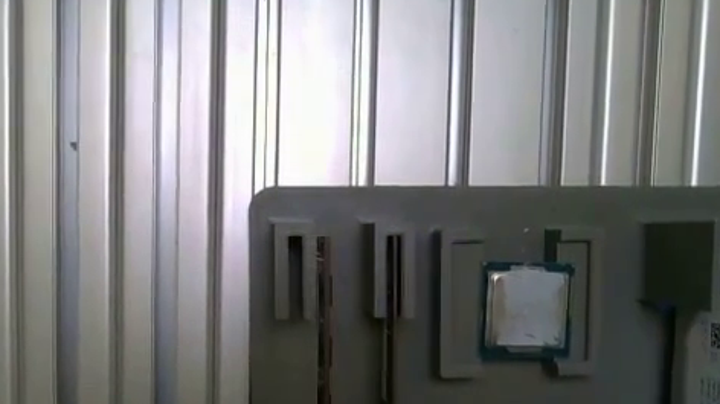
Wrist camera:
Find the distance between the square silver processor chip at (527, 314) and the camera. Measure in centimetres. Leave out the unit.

22.9

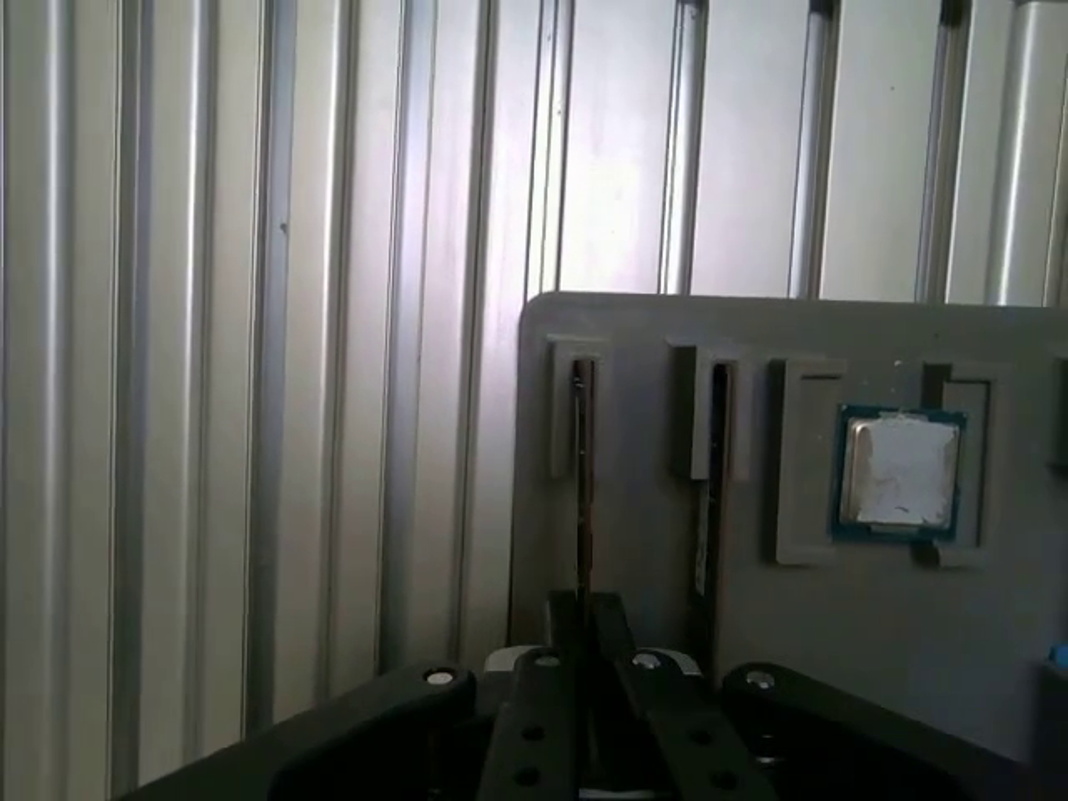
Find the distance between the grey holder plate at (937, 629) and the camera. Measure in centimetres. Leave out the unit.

19.4

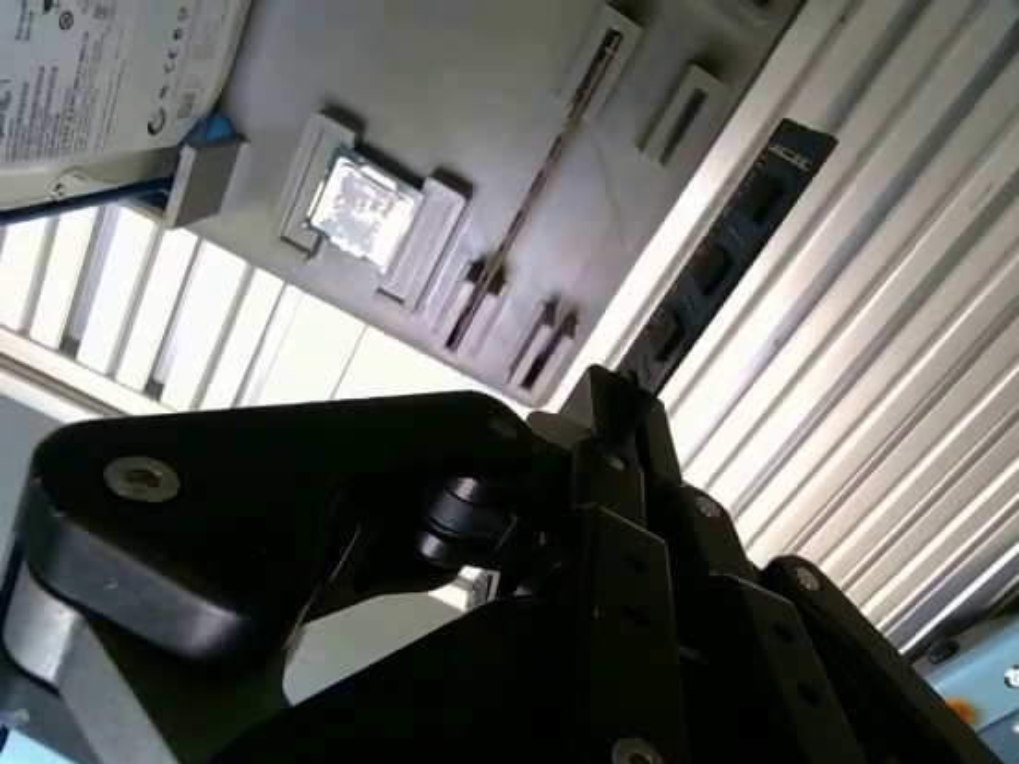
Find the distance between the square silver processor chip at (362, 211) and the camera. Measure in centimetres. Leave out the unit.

28.5

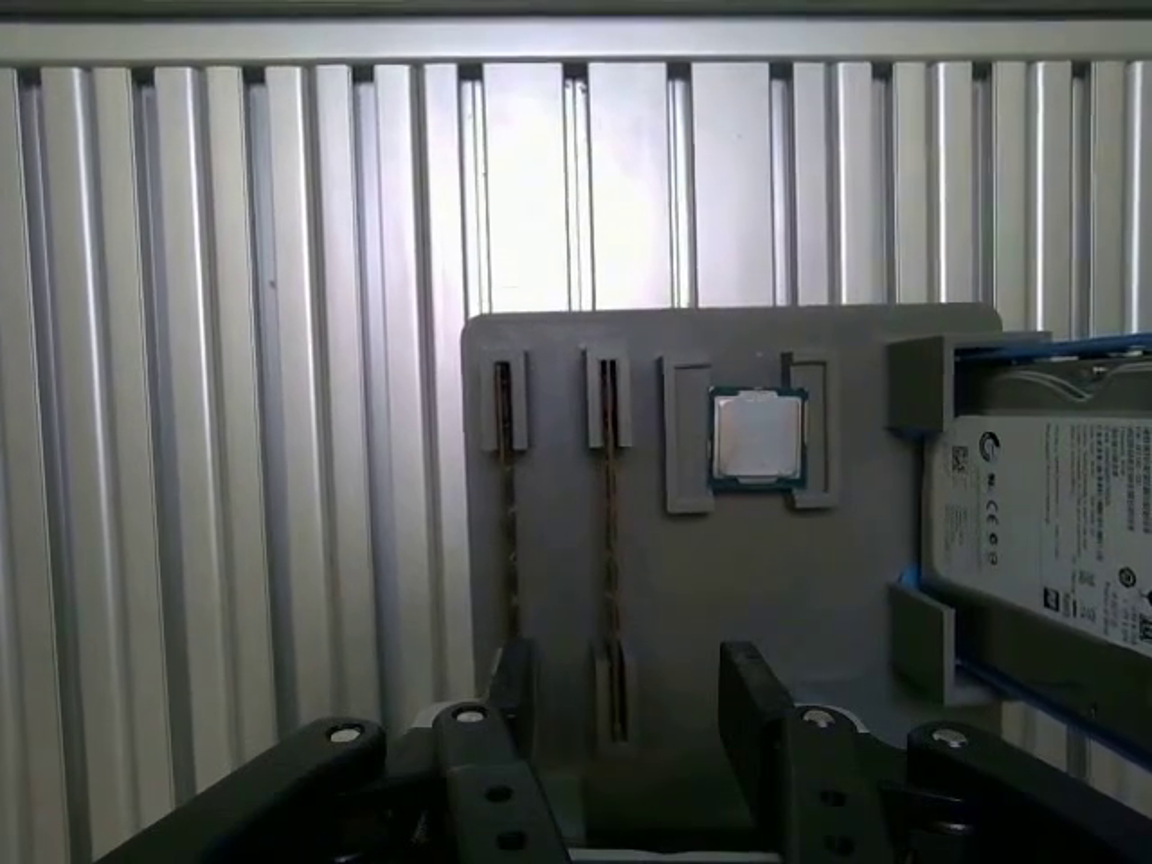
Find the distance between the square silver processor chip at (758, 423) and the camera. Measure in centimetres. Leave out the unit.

25.3

